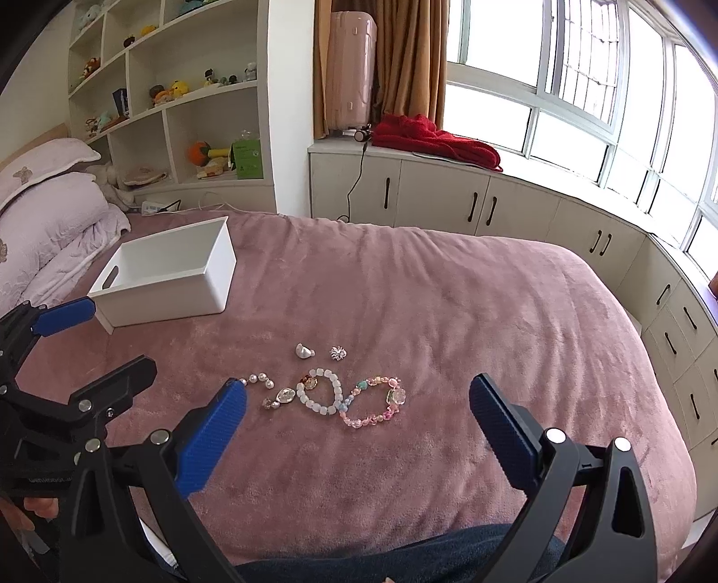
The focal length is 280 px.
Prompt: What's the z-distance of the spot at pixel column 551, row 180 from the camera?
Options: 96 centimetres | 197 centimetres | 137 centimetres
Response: 96 centimetres

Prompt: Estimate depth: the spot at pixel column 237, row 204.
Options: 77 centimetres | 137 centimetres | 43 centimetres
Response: 77 centimetres

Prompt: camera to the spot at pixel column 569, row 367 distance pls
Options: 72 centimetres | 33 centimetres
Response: 33 centimetres

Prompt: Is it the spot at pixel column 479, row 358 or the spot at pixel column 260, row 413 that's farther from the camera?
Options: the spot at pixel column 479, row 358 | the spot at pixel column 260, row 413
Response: the spot at pixel column 479, row 358

